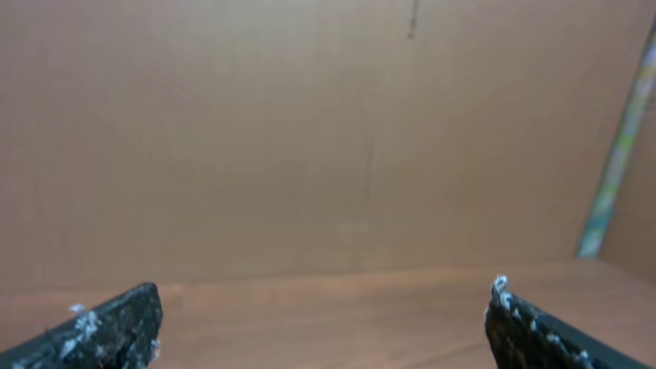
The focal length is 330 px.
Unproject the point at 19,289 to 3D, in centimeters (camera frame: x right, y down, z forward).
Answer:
(-54.9, 18.6, 58.6)

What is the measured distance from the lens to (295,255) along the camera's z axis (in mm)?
715

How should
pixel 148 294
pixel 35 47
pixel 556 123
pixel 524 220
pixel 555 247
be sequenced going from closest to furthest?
pixel 148 294 → pixel 35 47 → pixel 556 123 → pixel 524 220 → pixel 555 247

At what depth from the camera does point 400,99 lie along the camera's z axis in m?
0.690

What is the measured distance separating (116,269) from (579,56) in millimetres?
1110

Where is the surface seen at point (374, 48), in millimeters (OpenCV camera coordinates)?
(89, -266, 648)

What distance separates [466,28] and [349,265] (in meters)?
0.569

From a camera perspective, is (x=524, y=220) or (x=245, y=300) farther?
(x=524, y=220)

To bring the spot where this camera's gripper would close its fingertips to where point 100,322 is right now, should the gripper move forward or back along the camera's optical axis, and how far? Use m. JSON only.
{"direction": "back", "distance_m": 0.025}

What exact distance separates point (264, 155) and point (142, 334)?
22.49 inches

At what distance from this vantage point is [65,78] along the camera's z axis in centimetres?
52.7

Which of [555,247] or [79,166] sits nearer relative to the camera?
[79,166]

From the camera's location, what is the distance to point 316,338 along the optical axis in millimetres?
539

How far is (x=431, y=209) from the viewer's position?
0.780 m

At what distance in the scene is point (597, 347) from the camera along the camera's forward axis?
6.2cm

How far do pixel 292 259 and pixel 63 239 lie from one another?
1.377 feet

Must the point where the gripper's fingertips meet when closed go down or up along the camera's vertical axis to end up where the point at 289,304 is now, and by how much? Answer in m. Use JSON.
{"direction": "down", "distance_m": 0.189}

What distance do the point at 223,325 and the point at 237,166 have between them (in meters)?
0.281

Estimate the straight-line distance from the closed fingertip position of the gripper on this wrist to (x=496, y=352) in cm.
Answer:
4.9

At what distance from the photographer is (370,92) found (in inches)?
26.31

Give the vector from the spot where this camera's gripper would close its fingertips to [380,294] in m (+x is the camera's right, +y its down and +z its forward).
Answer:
(0.106, 0.190, 0.584)

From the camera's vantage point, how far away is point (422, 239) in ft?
2.609

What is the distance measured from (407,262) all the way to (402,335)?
0.838 ft

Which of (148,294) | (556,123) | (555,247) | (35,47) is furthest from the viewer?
(555,247)

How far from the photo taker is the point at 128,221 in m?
0.607

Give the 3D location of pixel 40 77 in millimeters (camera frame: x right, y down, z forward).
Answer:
(-454, -169, 518)

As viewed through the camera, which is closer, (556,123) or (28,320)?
(28,320)
